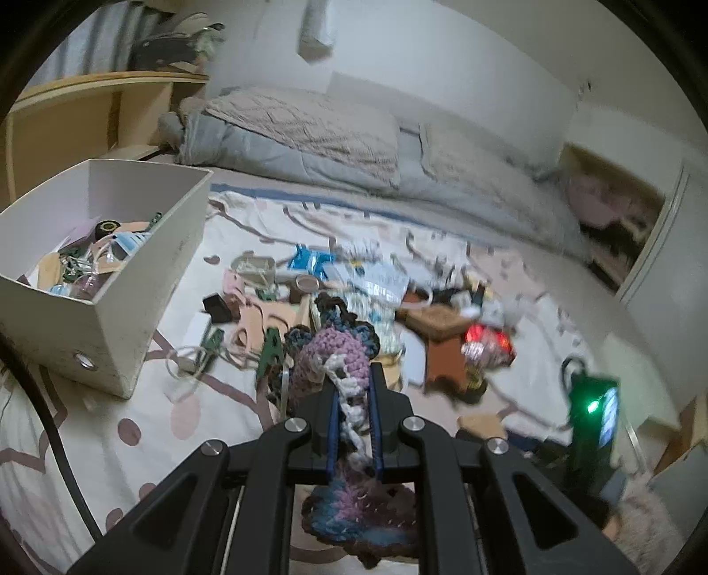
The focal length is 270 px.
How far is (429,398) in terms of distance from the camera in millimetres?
267

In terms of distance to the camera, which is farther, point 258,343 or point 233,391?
point 258,343

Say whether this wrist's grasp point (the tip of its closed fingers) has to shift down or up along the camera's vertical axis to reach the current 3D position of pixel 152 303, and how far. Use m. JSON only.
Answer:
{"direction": "up", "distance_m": 0.035}

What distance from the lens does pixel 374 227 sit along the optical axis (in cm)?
53.1

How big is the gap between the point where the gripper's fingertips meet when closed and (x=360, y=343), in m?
0.016

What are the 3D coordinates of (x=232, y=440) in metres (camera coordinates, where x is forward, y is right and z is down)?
(0.182, -0.094, 0.109)

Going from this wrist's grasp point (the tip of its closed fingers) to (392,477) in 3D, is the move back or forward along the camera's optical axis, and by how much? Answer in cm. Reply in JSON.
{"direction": "back", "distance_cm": 6.4}

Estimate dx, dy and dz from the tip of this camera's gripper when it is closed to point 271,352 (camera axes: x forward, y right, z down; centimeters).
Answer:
(10.5, -7.1, 0.9)

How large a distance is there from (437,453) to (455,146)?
113.4 centimetres

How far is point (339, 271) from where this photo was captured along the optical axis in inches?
15.11

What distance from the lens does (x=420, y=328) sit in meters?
0.329

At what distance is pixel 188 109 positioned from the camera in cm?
59.1

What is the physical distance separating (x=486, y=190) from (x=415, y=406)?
3.111 ft

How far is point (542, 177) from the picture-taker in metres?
1.117

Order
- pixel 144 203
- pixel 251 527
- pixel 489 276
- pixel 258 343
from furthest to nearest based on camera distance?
pixel 489 276
pixel 144 203
pixel 258 343
pixel 251 527

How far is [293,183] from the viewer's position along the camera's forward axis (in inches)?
28.88

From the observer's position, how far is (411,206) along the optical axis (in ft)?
2.789

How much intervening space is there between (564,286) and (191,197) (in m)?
0.995

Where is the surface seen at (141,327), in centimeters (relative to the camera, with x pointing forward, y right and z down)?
(19.3, -19.0, 2.2)

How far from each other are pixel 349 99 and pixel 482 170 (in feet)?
2.112

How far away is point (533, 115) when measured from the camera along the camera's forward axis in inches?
38.33

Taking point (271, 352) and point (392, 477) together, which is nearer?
point (392, 477)

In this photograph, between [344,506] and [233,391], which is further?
[233,391]

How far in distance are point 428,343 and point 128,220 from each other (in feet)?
1.650

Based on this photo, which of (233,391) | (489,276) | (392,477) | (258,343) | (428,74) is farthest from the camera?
(428,74)

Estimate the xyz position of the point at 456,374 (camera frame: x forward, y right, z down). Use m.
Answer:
(0.272, 0.114, 0.076)

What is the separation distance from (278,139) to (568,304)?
97.9cm
